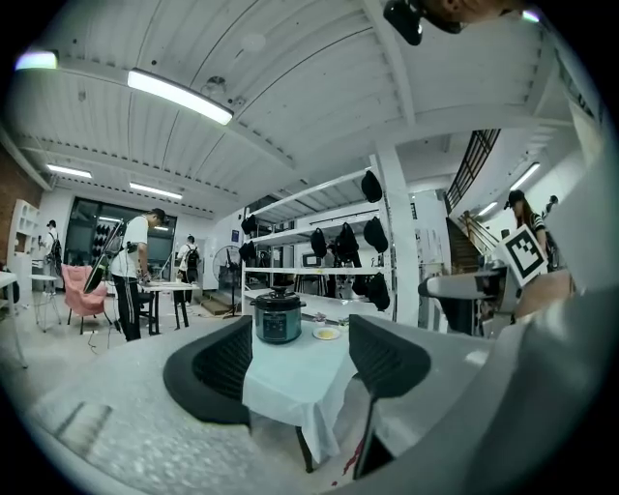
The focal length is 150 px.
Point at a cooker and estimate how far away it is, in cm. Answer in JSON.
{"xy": [279, 319], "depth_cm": 63.9}
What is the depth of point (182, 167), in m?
2.215
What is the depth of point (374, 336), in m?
0.064
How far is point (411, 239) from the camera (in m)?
1.250
